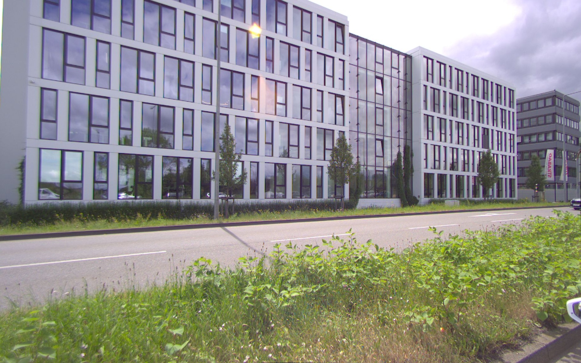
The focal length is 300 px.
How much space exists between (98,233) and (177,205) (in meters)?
12.0

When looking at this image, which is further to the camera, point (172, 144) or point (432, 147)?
point (432, 147)

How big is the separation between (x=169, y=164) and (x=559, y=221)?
26.7 metres

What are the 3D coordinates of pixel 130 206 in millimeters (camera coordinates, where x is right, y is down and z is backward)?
(-10418, 1426, -19174)

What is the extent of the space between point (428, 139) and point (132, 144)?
1299 inches

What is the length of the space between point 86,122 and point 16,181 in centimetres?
818

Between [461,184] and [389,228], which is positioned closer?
[389,228]

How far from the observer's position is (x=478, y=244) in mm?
5469

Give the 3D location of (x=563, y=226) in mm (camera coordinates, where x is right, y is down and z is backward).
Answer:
(6181, 948, -6808)

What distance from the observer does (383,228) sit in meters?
10.3

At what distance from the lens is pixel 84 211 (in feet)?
59.0

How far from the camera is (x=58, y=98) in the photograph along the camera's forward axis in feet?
59.7

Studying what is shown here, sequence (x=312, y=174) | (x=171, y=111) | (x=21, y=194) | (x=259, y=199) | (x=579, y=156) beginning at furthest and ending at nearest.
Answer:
1. (x=579, y=156)
2. (x=312, y=174)
3. (x=259, y=199)
4. (x=171, y=111)
5. (x=21, y=194)

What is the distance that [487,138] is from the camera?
45036 millimetres

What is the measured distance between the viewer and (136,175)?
807 inches

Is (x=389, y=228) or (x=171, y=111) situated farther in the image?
(x=171, y=111)

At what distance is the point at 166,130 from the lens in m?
21.5

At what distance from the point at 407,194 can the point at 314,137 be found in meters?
15.6

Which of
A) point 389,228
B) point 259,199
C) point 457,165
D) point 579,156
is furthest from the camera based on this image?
point 457,165

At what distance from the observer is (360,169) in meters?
37.9

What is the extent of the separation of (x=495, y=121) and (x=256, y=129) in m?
41.0

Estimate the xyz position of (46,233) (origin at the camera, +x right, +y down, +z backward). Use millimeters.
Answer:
(-7028, 1367, -8502)

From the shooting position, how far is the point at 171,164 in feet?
89.5
